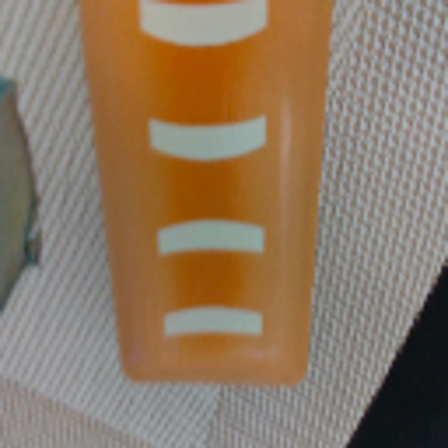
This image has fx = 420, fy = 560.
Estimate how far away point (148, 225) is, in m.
0.08
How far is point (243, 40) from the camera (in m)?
0.07
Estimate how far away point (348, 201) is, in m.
0.10
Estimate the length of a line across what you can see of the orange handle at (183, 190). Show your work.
Physical size ≈ 4.0 cm
Edge pixels: (106, 190), (316, 190)
Apparent size = 316 − 106 = 210 px
